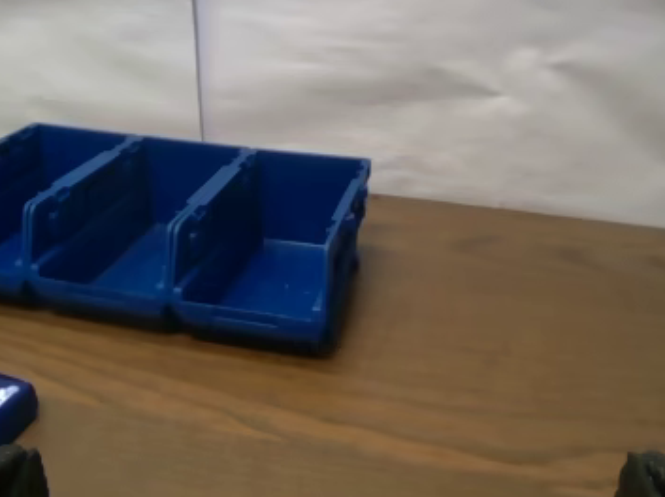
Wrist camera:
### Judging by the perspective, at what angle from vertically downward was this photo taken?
61°.

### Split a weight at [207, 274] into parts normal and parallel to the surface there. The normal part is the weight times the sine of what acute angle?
7°.

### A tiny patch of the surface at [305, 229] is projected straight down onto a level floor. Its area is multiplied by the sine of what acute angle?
3°.

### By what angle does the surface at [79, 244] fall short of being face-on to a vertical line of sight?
84°.

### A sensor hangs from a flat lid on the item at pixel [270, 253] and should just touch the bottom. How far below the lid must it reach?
0.077 meters.

